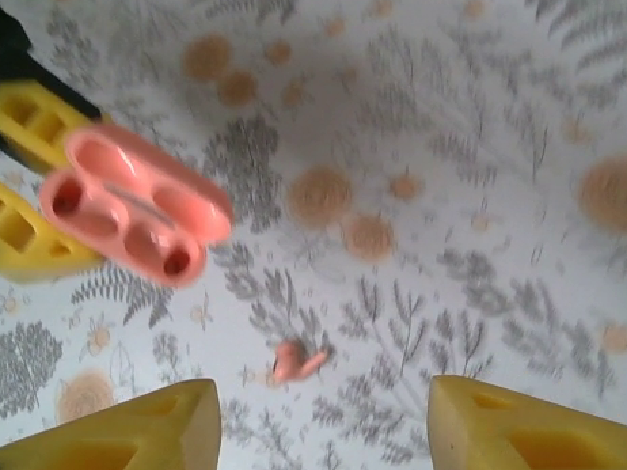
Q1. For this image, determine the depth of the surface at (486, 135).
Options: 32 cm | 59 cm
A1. 32 cm

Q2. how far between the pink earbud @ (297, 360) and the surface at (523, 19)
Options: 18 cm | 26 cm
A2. 26 cm

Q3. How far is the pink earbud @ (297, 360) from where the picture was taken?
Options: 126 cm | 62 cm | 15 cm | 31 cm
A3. 31 cm

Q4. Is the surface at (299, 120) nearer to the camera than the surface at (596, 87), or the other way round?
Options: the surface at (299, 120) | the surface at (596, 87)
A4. the surface at (596, 87)

